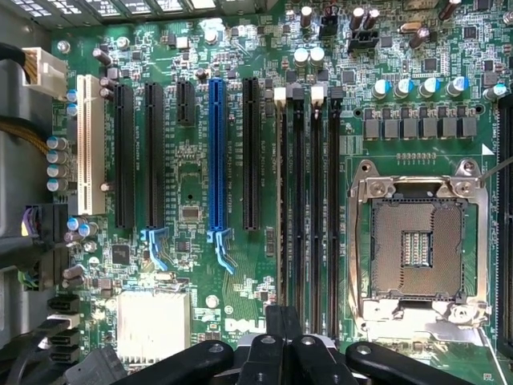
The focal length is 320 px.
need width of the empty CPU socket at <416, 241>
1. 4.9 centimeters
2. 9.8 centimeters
1.

